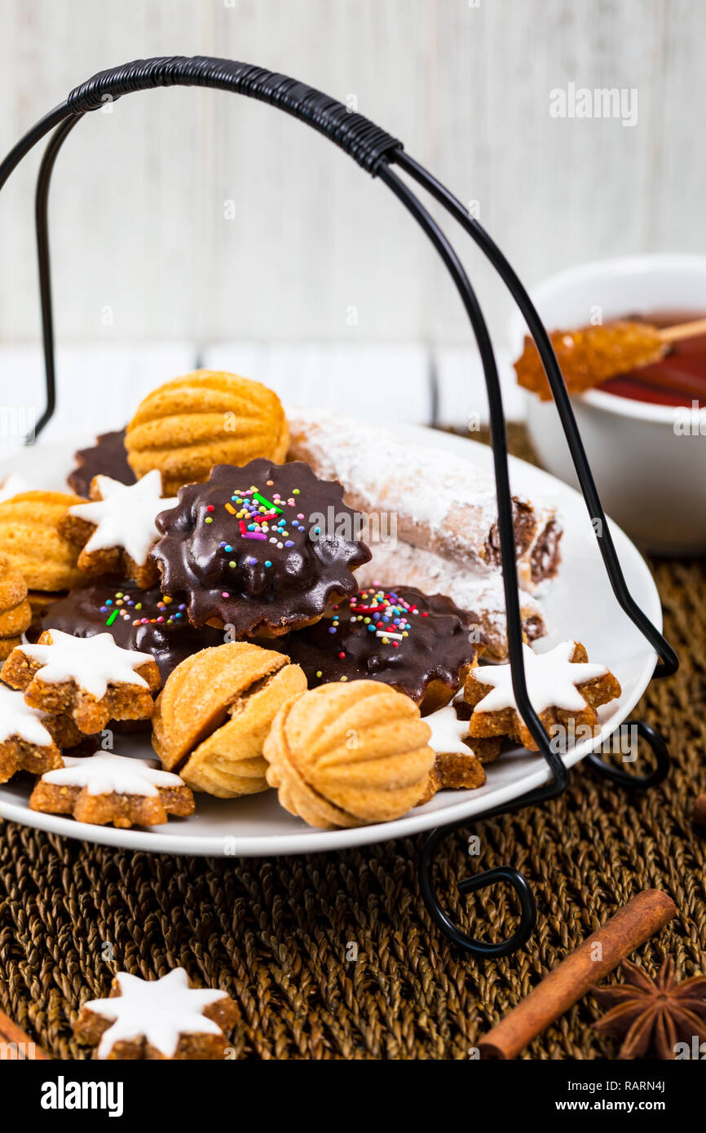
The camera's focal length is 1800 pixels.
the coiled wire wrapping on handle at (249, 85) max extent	7 cm
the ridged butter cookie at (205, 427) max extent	4 cm
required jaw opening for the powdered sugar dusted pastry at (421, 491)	3 cm
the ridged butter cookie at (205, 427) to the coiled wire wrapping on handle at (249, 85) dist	12 cm
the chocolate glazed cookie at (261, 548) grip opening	5 cm
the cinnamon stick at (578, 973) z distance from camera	41 cm
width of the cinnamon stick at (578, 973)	1 cm
